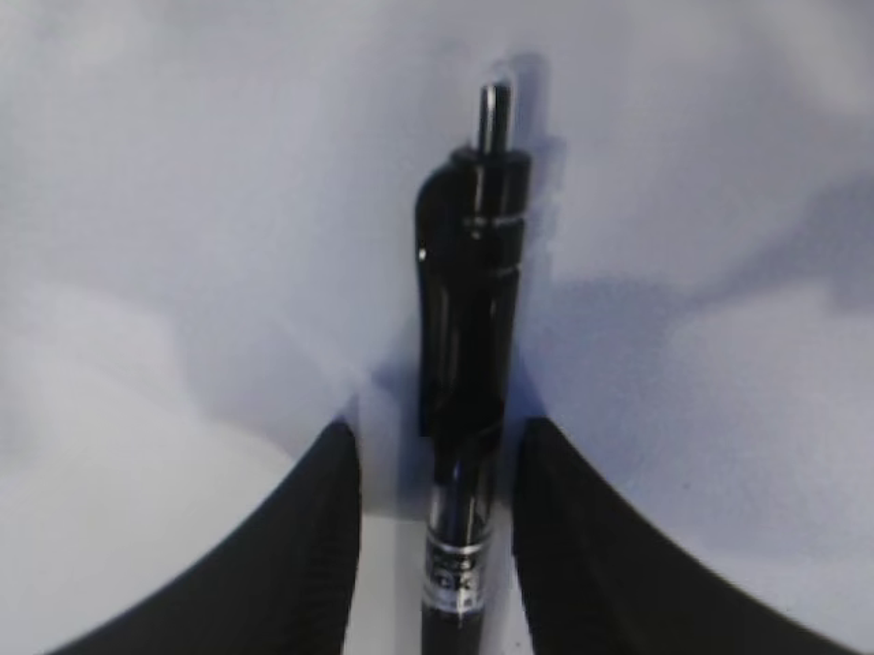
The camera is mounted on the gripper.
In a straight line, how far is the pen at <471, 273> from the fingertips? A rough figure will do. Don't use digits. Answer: four centimetres
